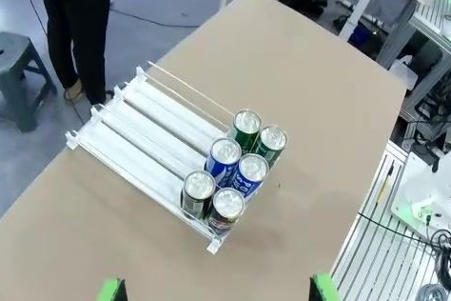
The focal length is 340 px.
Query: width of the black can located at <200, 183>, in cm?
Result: Around 5 cm across.
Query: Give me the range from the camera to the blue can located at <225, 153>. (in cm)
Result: Roughly 57 cm.
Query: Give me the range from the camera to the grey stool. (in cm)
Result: Its depth is about 128 cm.
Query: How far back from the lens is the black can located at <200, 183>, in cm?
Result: About 56 cm from the camera.
